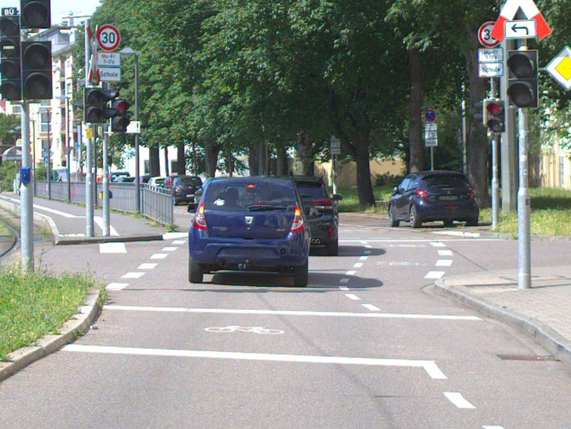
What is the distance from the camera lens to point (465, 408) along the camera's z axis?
1323cm

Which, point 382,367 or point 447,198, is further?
point 447,198

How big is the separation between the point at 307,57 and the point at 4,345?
5160 cm

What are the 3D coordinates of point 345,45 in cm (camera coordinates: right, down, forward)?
(202, -564, 6614)

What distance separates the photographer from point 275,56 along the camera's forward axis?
6638cm

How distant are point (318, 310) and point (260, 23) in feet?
121

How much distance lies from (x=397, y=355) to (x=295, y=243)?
10.1m

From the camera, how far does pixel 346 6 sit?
56.7 metres

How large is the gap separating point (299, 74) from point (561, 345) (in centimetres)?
4910

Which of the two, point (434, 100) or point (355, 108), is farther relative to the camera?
point (355, 108)

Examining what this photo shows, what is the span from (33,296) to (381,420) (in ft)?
29.7

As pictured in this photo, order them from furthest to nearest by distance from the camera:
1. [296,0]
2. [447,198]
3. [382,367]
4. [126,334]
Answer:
[296,0] → [447,198] → [126,334] → [382,367]

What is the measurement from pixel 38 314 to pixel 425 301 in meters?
7.12

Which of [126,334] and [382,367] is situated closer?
[382,367]

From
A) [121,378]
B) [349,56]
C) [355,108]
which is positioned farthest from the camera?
[355,108]

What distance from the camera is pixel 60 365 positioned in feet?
48.7

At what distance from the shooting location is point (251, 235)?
27.2 meters

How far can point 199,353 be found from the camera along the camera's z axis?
16.5 metres

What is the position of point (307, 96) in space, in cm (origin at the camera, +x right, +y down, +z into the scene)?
(83, -433, 7223)

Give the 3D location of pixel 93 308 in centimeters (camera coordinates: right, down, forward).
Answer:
(-192, 93, 1962)

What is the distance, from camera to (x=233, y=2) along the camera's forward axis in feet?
228

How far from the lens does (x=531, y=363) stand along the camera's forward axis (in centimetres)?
1672

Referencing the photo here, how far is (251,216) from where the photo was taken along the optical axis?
1067 inches
